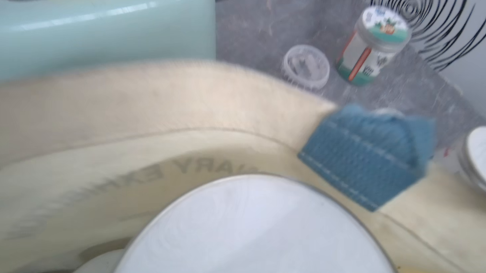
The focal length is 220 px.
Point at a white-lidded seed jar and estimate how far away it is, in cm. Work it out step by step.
Location: (381, 34)
Opposite edges: (353, 33), (391, 59)
Size in pixels = √((391 − 353)² + (59 − 33)²) = 46 px
Physical size ≈ 7.1 cm
Depth = focal length × physical size ÷ size in pixels = 220 × 7.1 ÷ 46 = 34.0 cm
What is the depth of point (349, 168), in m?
0.090
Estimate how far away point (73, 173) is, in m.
0.087
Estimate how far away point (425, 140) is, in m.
0.077
